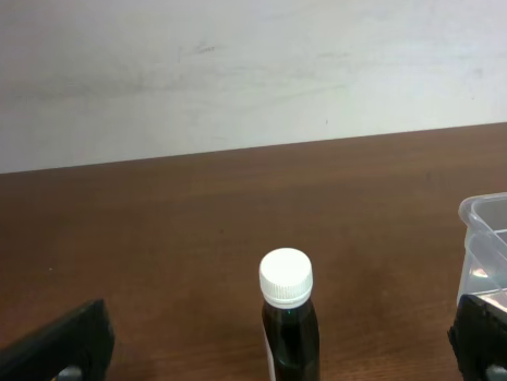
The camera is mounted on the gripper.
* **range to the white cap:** 192 mm
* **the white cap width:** 29 mm
